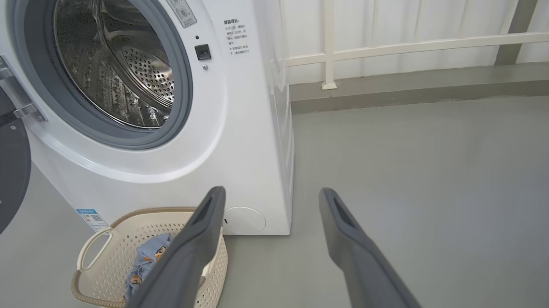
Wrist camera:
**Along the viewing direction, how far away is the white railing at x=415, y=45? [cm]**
roughly 102.9 cm

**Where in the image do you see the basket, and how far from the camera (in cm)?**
x=101, y=280, 47.1 cm

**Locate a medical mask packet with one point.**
There isn't a medical mask packet in this view.

